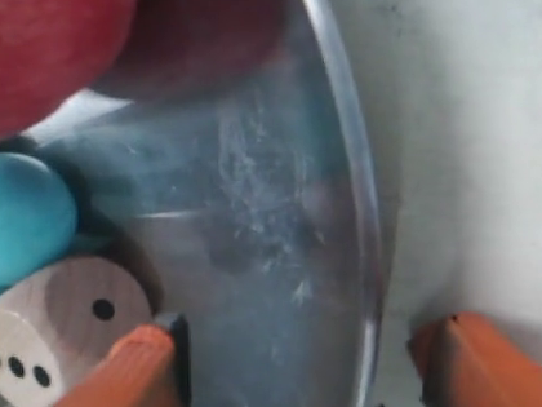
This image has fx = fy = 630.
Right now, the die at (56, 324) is 5.7 centimetres from the gripper tips.
